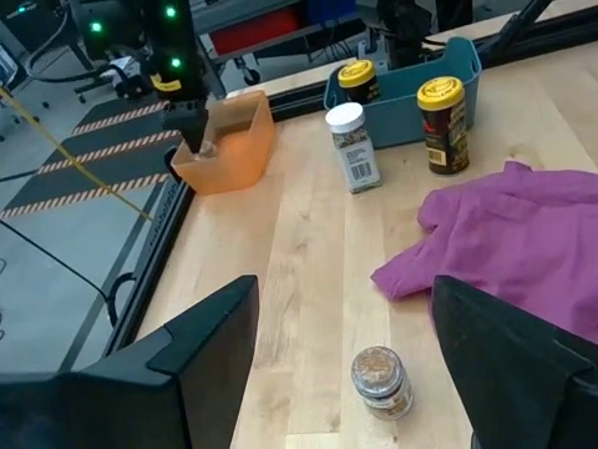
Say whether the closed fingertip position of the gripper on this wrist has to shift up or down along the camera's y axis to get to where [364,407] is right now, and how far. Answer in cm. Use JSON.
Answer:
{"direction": "down", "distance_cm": 13.4}

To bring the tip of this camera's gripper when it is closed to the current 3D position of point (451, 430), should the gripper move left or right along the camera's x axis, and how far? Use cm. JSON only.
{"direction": "right", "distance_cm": 10.4}

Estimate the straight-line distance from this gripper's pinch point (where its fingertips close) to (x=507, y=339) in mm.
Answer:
45

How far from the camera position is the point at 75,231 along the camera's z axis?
2.432 meters

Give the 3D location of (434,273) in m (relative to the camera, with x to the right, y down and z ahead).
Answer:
(0.126, 0.046, 0.371)

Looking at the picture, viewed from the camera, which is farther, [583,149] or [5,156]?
[5,156]

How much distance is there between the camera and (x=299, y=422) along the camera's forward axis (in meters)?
0.346

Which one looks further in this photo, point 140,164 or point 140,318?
point 140,164

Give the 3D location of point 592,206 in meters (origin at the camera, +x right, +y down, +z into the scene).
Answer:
(0.266, -0.016, 0.357)

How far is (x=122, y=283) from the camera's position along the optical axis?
57.54 inches

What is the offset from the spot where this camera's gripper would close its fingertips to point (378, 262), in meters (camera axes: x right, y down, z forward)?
(0.074, 0.021, 0.330)

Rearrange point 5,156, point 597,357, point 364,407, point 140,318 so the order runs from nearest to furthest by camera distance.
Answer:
point 597,357 → point 364,407 → point 140,318 → point 5,156

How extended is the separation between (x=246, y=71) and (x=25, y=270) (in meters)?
1.963

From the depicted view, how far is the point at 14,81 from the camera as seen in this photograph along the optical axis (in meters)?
4.869

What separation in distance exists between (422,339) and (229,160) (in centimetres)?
37.0

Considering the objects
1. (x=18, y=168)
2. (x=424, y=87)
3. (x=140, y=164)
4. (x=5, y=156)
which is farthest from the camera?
(x=5, y=156)

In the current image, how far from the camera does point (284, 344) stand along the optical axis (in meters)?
0.406

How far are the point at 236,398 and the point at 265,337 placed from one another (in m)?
0.345

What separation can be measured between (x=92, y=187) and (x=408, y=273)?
2837 mm

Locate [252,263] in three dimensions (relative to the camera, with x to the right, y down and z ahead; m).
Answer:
(-0.058, 0.049, 0.504)

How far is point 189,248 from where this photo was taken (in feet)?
1.853

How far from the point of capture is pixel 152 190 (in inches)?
97.08

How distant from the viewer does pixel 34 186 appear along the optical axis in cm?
313.2

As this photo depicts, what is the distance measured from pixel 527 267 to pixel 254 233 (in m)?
0.326

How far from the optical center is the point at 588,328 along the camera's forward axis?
0.968 ft

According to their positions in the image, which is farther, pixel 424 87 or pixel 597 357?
pixel 424 87

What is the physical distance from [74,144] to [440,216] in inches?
147.64
